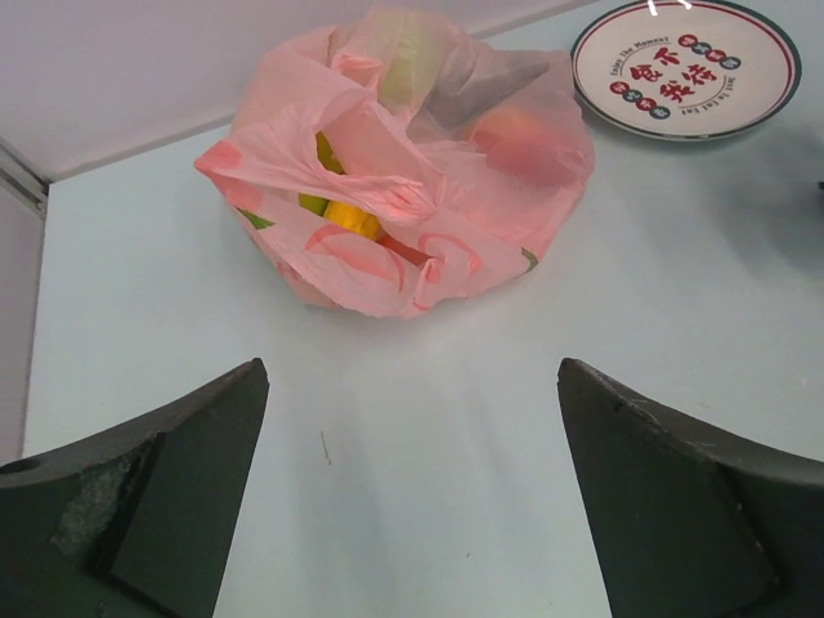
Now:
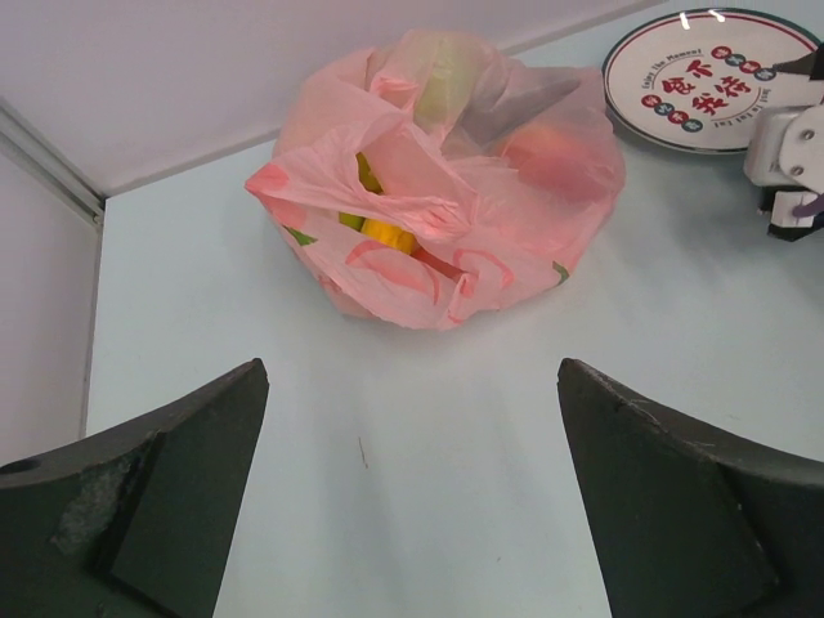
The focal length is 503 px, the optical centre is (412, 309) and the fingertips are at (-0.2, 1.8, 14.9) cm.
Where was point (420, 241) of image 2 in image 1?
[384, 225]
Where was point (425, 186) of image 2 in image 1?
[389, 167]
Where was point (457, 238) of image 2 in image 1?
[422, 221]
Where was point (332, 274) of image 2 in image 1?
[291, 260]
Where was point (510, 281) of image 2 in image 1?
[478, 267]
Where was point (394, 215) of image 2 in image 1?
[355, 195]
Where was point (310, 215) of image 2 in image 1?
[267, 197]
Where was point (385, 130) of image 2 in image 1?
[346, 108]
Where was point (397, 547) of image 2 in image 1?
[370, 547]
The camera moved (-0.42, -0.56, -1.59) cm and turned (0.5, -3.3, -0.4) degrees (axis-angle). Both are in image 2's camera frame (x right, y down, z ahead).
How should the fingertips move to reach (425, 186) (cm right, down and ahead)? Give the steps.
Same point in image 1: (389, 167)
Lens distortion: small
Corrected for the turn = (389, 167) rotated by (-0.5, 3.3, 0.4) degrees = (419, 172)
Parallax in y = 172 - 186 = -14 px
Pixels from centre = 172 - 309 = -137 px
Depth = (focal length · move down - pixels from centre · move ahead) / parallax = (503 · (-0.56) - (-137) · (-1.59)) / (-14) = (-281.68 - 217.83) / (-14) = -499.51 / (-14) = 35.7 cm
Right of the camera = (x - centre x) · depth / focal length = (425 - 412) · 35.7 / 503 = 0.9 cm
Down from the camera = (y - centre y) · depth / focal length = (186 - 309) · 35.7 / 503 = -8.7 cm
Offset = (right, down, depth) - fingertips = (0.9, -8.7, 35.7) - (-0.2, 1.8, 14.9) = (1.1, -10.5, 20.8) cm
If I closed now, would that point be between the fingertips? no
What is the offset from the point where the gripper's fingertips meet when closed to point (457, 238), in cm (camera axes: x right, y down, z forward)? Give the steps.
Same point in image 1: (422, 221)
Lens distortion: small
Corrected for the turn = (422, 221) rotated by (-0.5, 3.3, 0.4) degrees = (452, 225)
Parallax in y = 225 - 238 = -13 px
Pixels from centre = 225 - 309 = -84 px
Depth = (focal length · move down - pixels from centre · move ahead) / parallax = (503 · (-0.56) - (-84) · (-1.59)) / (-13) = (-281.68 - 133.56) / (-13) = -415.24 / (-13) = 31.9 cm
Right of the camera = (x - centre x) · depth / focal length = (457 - 412) · 31.9 / 503 = 2.9 cm
Down from the camera = (y - centre y) · depth / focal length = (238 - 309) · 31.9 / 503 = -4.5 cm
Offset = (right, down, depth) - fingertips = (2.9, -4.5, 31.9) - (-0.2, 1.8, 14.9) = (3.1, -6.3, 17.0) cm
If I closed now, would that point be between the fingertips? no
